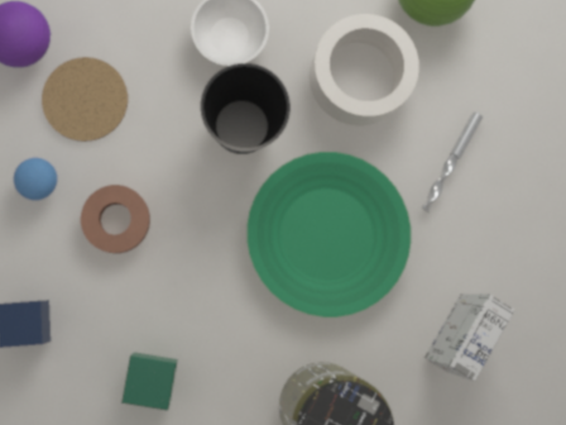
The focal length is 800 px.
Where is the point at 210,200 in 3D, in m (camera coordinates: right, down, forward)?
(-0.075, -0.012, 0.821)

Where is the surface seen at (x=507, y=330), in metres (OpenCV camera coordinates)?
(0.229, 0.121, 0.835)

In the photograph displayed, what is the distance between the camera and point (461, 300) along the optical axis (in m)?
0.817

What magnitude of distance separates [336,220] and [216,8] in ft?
0.836

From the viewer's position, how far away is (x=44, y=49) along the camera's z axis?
78.5cm

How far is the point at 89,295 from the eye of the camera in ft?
2.628

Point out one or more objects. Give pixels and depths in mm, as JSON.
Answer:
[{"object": "plate", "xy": [329, 234], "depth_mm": 825}, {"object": "ball", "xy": [36, 178], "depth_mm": 766}, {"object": "cube", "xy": [23, 323], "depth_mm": 753}]

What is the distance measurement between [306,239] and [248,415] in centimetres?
18.4

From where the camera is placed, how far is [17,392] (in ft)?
2.579

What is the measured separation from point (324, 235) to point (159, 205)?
0.172 metres

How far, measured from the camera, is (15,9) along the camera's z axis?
2.492ft

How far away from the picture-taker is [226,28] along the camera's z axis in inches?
32.92

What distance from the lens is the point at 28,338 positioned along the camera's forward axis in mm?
752

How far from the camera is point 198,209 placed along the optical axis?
2.688 ft

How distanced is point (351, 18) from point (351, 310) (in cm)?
29.3
